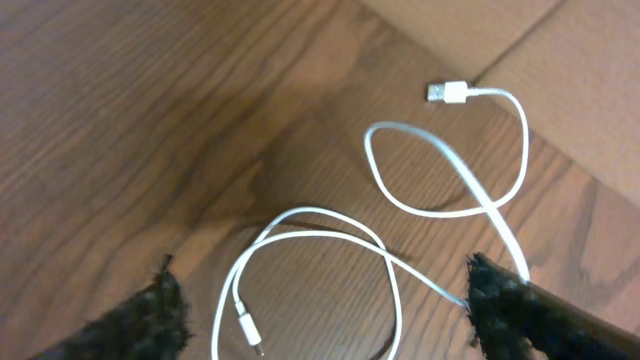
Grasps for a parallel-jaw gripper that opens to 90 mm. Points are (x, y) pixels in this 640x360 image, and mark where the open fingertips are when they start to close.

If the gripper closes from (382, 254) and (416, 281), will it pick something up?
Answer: No

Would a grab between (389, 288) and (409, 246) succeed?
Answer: Yes

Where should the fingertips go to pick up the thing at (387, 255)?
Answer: [[387, 285], [410, 251]]

